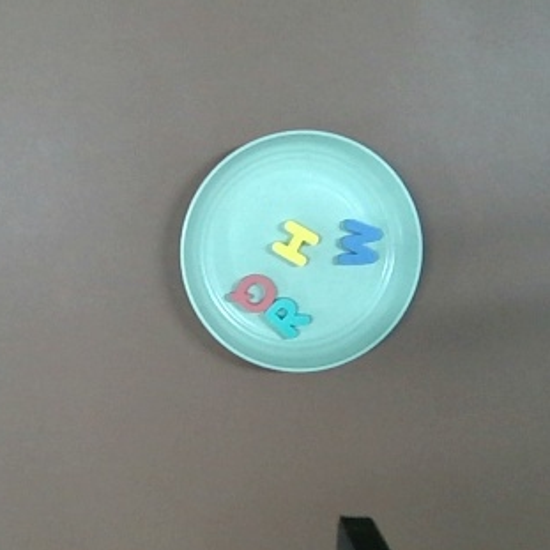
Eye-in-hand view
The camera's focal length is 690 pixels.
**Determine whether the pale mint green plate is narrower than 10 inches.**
yes

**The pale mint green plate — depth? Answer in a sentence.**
From the lens, the pale mint green plate is about 22.7 inches away.

